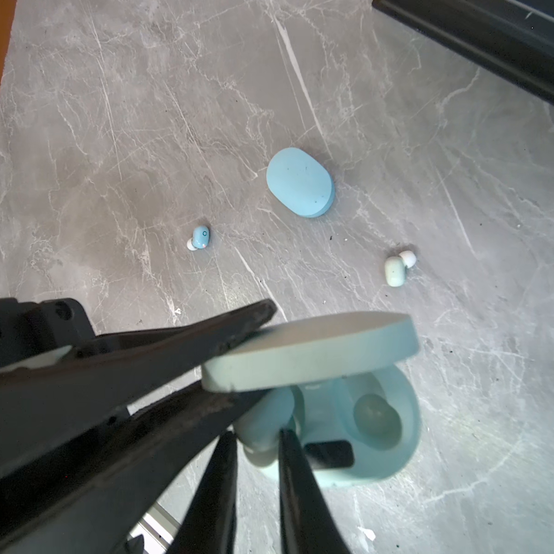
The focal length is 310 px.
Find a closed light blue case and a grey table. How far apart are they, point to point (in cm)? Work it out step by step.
Closed light blue case: at (299, 183), depth ≈ 24.7 cm
Grey table: at (544, 383), depth ≈ 20.9 cm
Gap in the image plane ≈ 21.0 cm
Depth gap = 24.7 − 20.9 = 3.8 cm
Total distance = √(gap in the image plane² + depth gap²) = √(21.0² + 3.8²) = 21.3 cm
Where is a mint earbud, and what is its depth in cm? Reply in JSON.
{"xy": [263, 421], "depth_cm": 9.2}
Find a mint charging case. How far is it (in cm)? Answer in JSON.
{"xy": [376, 432], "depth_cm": 9.8}
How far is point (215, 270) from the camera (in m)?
0.309
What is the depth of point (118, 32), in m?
0.355
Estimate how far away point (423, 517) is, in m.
0.239
